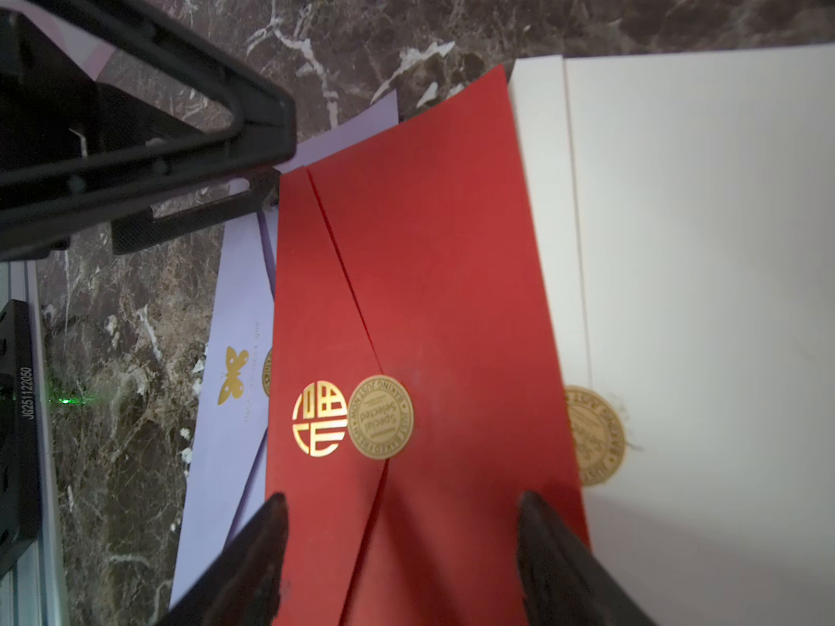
- Find which of the gold butterfly and the gold seal at pixel (381, 411) is closer to the robot's fingertips.
- the gold seal
- wrist camera: gripper needs up or down to point at the envelope at pixel (409, 285)?
- up
- Determine the axial distance between the fingertips and the envelope at pixel (409, 285). Give it in cm.
- around 5.4 cm
- Estimate how far the envelope at pixel (409, 285) sits to the left or right of the gripper tips. Give it in cm.
- 0.2 cm to the right
